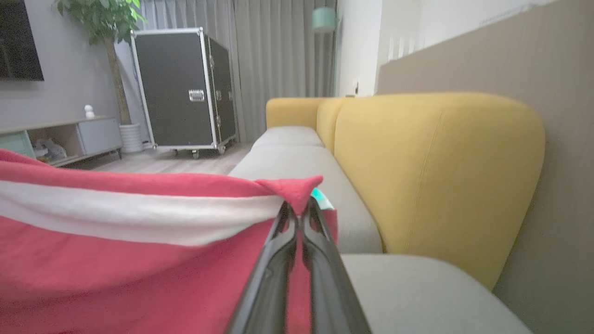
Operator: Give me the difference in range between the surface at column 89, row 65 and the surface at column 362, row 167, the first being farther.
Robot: Roughly 156.9 centimetres.
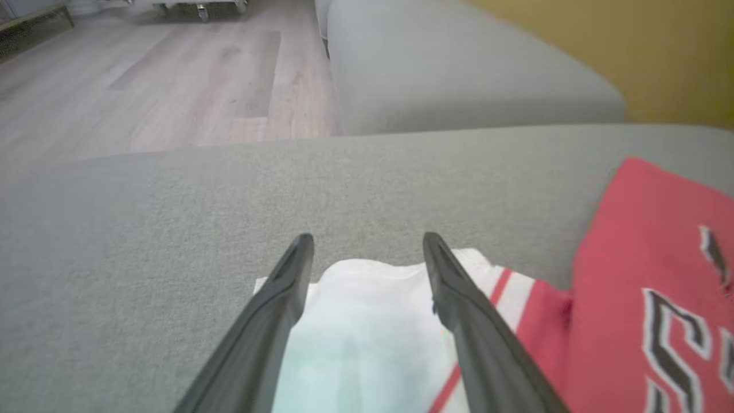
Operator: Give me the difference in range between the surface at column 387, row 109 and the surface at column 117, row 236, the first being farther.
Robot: Roughly 30.2 centimetres.
